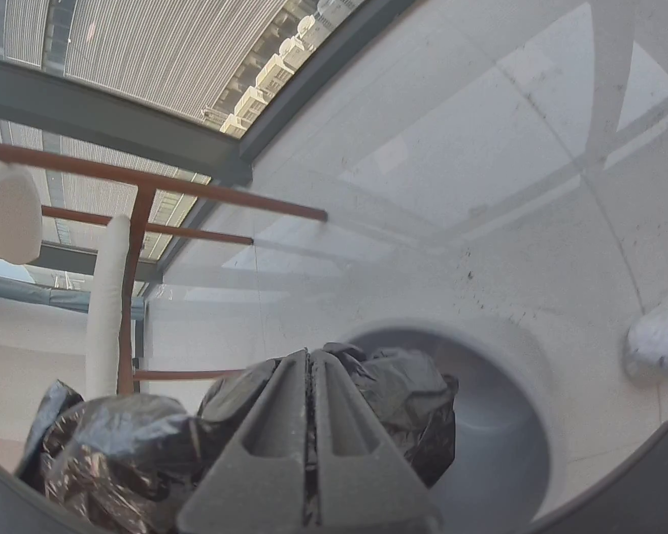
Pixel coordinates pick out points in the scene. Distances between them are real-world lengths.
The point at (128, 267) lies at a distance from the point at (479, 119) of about 62.0 cm.
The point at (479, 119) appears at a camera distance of 35.2 cm.
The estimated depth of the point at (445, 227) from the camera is 40.1 cm.
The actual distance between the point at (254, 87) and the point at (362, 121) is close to 39.9 cm.
